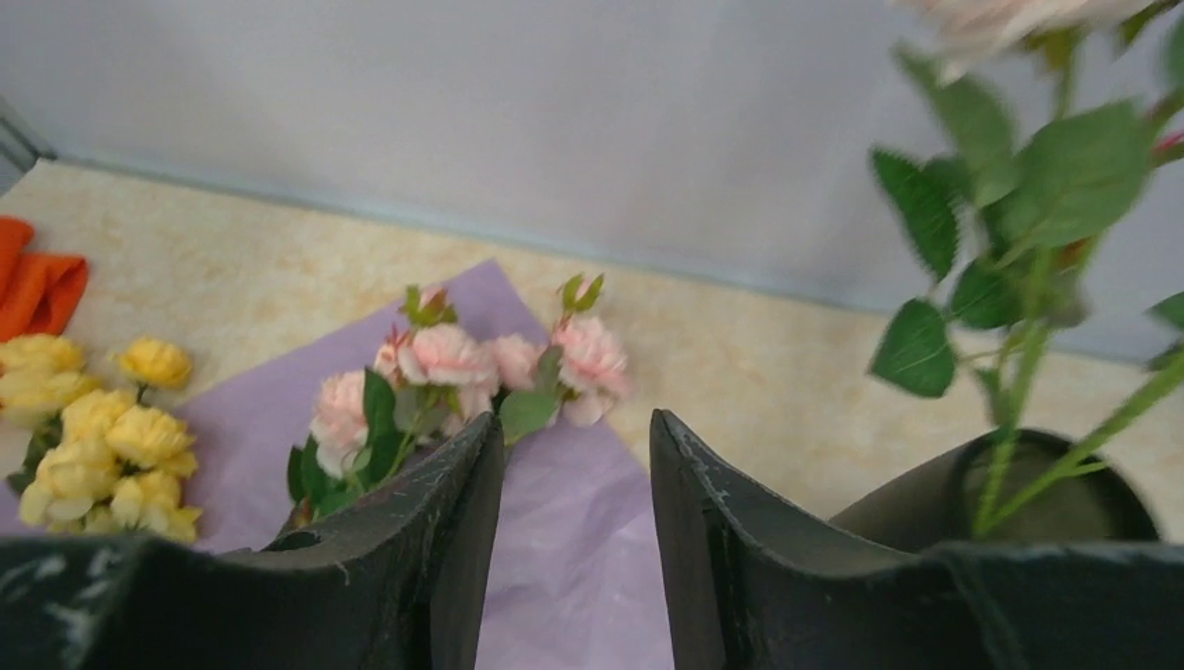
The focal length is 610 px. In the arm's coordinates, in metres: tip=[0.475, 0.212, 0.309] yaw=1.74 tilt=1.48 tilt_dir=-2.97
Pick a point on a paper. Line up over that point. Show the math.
Paper: pixel (577, 596)
Going straight down, the gripper lands at: (591, 627)
Offset right in the image ~ -0.009 m
Offset up in the image ~ 0.018 m
Image right, in the arm's axes = (cos(yaw), sin(yaw)) = (cos(1.74), sin(1.74)) = (-0.168, 0.986)
Image up, in the arm's axes = (-sin(yaw), cos(yaw)) = (-0.986, -0.168)
Move = offset right * image right + offset up * image up = -0.009 * (-0.168, 0.986) + 0.018 * (-0.986, -0.168) = (-0.016, -0.012) m
New position = tip + move = (0.475, 0.212) + (-0.016, -0.012) = (0.459, 0.200) m
Length of the move = sqrt((-0.016)**2 + (-0.012)**2) = 0.02000 m
Lined up before moving (within 0.02 m)? 0.02000 >= 0.02, so no
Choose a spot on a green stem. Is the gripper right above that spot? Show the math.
Green stem: pixel (1148, 391)
Going straight down, the gripper lands at: (591, 627)
Offset right in the image ~ 0.189 m
Offset up in the image ~ 0.031 m
Image right, in the arm's axes = (cos(yaw), sin(yaw)) = (cos(1.74), sin(1.74)) = (-0.168, 0.986)
Image up, in the arm's axes = (-sin(yaw), cos(yaw)) = (-0.986, -0.168)
Move = offset right * image right + offset up * image up = 0.189 * (-0.168, 0.986) + 0.031 * (-0.986, -0.168) = (-0.062, 0.181) m
New position = tip + move = (0.475, 0.212) + (-0.062, 0.181) = (0.413, 0.393) m
Length of the move = sqrt((-0.062)**2 + 0.181**2) = 0.191 m
Lined up (within 0.02 m)? 0.191 >= 0.02, so no
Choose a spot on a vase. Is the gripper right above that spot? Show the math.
Vase: pixel (915, 515)
Going straight down, the gripper lands at: (591, 627)
Offset right in the image ~ 0.132 m
Offset up in the image ~ 0.011 m
Image right, in the arm's axes = (cos(yaw), sin(yaw)) = (cos(1.74), sin(1.74)) = (-0.168, 0.986)
Image up, in the arm's axes = (-sin(yaw), cos(yaw)) = (-0.986, -0.168)
Move = offset right * image right + offset up * image up = 0.132 * (-0.168, 0.986) + 0.011 * (-0.986, -0.168) = (-0.033, 0.128) m
New position = tip + move = (0.475, 0.212) + (-0.033, 0.128) = (0.442, 0.340) m
Length of the move = sqrt((-0.033)**2 + 0.128**2) = 0.132 m
Lined up (within 0.02 m)? 0.132 >= 0.02, so no
